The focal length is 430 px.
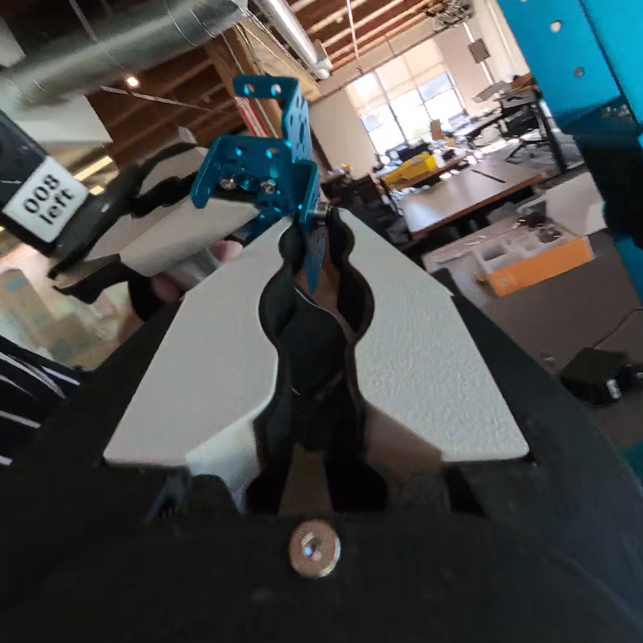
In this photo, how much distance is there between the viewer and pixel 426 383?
0.257 ft

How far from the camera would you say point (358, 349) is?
3.30 inches

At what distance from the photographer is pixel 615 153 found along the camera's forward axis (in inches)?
4.37

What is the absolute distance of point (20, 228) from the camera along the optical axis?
0.714ft

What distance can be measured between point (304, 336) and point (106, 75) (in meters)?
2.210

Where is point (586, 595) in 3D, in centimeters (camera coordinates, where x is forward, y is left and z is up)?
(5.2, -2.9, -2.9)

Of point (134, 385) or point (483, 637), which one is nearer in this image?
point (483, 637)

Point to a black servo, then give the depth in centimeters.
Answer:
(595, 383), 34.2 centimeters

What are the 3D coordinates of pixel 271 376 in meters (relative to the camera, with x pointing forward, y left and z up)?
(0.079, 0.009, -0.009)

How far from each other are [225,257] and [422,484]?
163mm

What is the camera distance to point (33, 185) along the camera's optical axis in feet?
0.710

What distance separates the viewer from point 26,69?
2477mm

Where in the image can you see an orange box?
[540, 265]

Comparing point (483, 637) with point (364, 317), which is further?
point (364, 317)

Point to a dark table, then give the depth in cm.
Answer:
[557,303], 49.4 cm

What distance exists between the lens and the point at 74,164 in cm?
357.7

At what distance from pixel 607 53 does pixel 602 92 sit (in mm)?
36

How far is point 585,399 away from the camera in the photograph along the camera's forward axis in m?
0.359

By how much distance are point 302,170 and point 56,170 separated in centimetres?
17.1
